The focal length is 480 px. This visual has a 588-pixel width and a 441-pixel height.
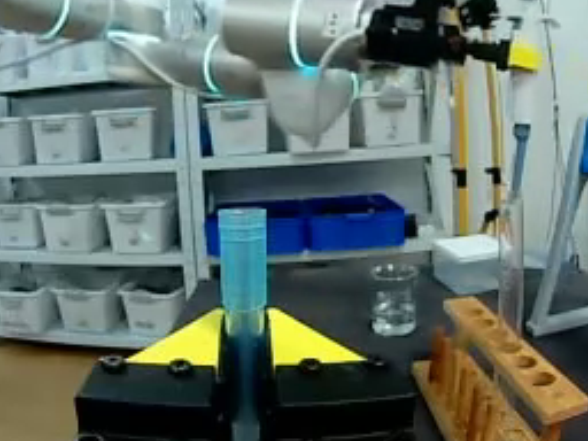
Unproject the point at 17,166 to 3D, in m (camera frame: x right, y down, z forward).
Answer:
(-1.320, -0.220, 2.044)

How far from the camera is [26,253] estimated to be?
6.916ft

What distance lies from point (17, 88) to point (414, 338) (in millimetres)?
2185

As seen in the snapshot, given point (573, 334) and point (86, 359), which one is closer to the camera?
point (573, 334)

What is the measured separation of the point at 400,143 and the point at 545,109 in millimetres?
1170

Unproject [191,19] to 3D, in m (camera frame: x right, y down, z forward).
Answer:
(-0.445, -0.878, 1.966)

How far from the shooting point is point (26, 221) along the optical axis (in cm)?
213.4

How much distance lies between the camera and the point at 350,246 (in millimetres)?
2054

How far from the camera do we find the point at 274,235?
2046mm

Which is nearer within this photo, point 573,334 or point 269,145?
point 573,334

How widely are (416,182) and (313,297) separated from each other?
6.346 feet

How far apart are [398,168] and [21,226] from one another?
1.99 m

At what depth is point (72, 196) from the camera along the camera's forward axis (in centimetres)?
251.2

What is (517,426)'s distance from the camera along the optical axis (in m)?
0.36

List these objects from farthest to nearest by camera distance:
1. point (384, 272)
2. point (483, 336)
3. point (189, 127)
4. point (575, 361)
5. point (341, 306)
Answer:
1. point (189, 127)
2. point (341, 306)
3. point (384, 272)
4. point (575, 361)
5. point (483, 336)

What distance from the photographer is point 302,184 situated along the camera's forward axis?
2.60m

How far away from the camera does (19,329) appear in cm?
214.6

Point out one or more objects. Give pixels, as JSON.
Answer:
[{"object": "wooden rack", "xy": [508, 403]}]
